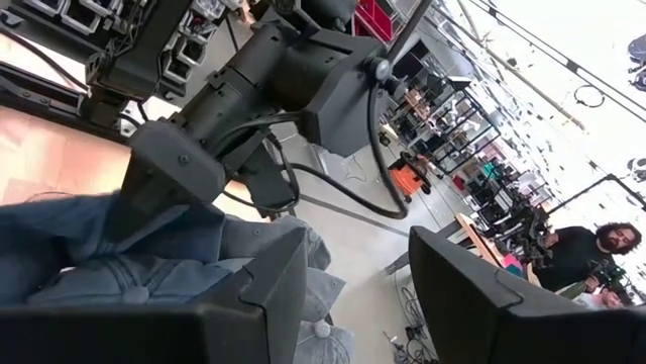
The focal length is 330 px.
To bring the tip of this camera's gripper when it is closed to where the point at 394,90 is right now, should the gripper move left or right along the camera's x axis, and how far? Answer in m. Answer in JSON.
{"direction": "right", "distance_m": 0.040}

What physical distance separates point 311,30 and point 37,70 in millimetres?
559

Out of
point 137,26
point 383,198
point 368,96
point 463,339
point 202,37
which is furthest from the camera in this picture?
point 383,198

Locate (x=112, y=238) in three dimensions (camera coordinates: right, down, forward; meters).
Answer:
(-0.165, 0.042, 0.249)

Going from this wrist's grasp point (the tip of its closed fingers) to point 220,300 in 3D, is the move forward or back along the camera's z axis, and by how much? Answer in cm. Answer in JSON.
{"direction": "back", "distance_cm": 5.0}

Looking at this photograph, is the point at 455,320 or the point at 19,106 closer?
the point at 455,320

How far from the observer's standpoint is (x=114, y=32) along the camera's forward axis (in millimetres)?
1840

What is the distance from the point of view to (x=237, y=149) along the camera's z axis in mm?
251

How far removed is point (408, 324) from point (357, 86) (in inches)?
105.32

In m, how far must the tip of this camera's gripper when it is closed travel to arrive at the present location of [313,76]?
0.14

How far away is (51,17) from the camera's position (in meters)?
1.66

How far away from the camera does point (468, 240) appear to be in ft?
9.05

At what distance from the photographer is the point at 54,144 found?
0.48 m

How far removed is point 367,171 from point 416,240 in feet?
13.83

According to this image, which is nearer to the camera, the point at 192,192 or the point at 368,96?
the point at 192,192

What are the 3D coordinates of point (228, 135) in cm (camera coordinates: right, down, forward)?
(-7.2, -3.6, 24.2)

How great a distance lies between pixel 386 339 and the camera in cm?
222.6

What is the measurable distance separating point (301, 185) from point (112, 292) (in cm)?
258.8

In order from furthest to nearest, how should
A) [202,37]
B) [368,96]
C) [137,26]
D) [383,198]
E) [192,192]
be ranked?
1. [383,198]
2. [202,37]
3. [137,26]
4. [368,96]
5. [192,192]

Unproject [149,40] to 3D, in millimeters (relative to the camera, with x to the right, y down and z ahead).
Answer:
(-253, -207, 466)

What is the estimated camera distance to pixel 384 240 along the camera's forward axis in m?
3.29

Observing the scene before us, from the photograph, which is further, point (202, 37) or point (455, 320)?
point (202, 37)

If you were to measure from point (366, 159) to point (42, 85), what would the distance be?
13.855 ft

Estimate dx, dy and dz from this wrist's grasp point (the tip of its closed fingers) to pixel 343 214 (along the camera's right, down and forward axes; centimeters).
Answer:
(16.9, 27.0, 293.1)

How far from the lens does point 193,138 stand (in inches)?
8.90

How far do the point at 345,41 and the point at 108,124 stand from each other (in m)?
0.50

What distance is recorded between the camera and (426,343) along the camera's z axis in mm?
2474
